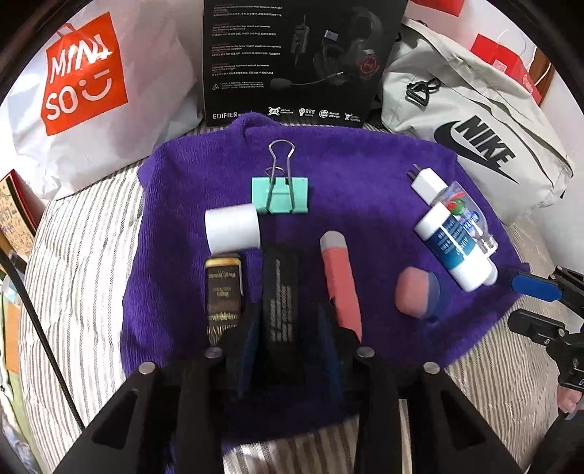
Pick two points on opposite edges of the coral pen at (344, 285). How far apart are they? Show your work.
True size ≈ 1.6 cm
Opposite edges: (327, 289), (354, 284)
Size in the image = √((354 − 327)² + (289 − 284)²) = 27 px
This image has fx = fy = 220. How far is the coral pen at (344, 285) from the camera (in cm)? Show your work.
Distance = focal length × true size / size in the image = 220 × 1.6 / 27 = 13.0 cm
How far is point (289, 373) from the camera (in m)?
0.104
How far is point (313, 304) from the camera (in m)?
0.136
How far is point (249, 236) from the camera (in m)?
0.130
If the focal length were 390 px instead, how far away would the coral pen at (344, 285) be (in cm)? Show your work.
Distance = focal length × true size / size in the image = 390 × 1.6 / 27 = 23.1 cm
